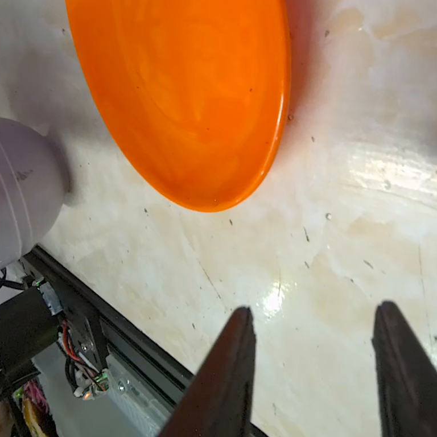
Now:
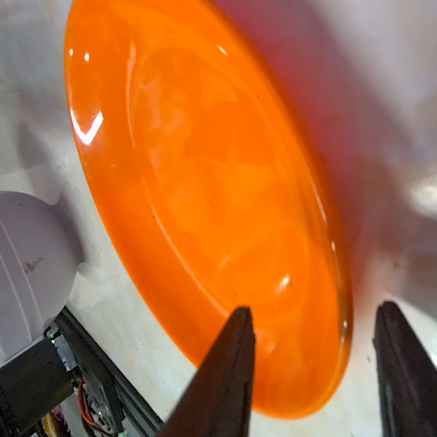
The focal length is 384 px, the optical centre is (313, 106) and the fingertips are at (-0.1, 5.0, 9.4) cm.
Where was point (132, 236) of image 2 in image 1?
[117, 92]
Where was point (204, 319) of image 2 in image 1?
[184, 165]
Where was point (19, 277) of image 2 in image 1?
[12, 187]
